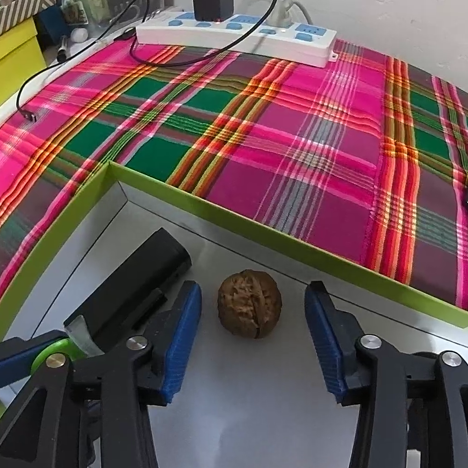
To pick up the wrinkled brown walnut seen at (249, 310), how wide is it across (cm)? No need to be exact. 3 centimetres
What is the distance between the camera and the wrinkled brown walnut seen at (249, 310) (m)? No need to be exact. 0.11 metres
